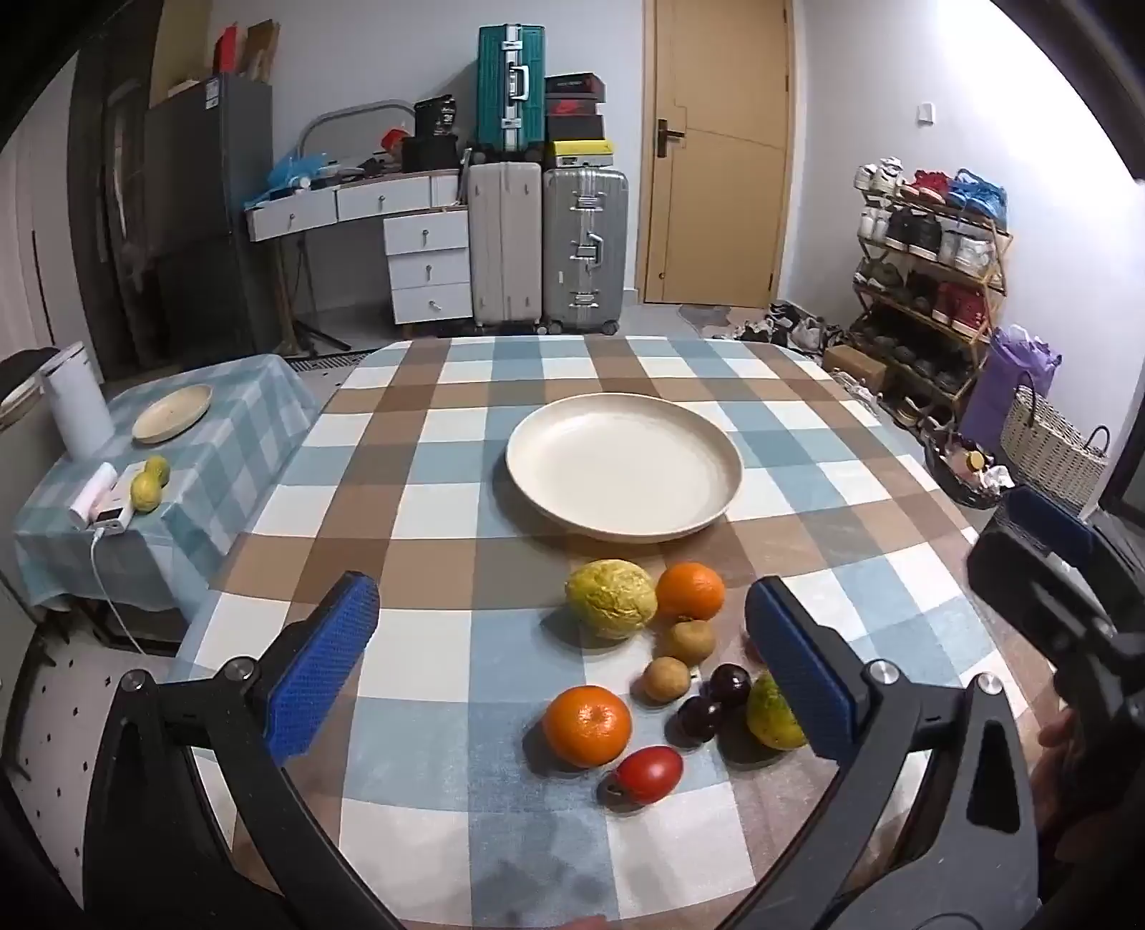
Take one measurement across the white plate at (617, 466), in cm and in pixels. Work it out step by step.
Actual size ≈ 19.6 cm
Edges: (506, 458), (741, 476)
Size in the image = √((741 - 506)² + (476 - 458)²) = 236 px
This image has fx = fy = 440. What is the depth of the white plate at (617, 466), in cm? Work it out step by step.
Depth = focal length · actual size / size in the image = 440 · 19.6 / 236 = 36.5 cm
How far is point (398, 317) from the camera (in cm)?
178.0
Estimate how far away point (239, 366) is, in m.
0.812
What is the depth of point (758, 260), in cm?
234.4
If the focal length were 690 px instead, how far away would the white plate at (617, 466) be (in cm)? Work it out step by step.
Depth = focal length · actual size / size in the image = 690 · 19.6 / 236 = 57.3 cm
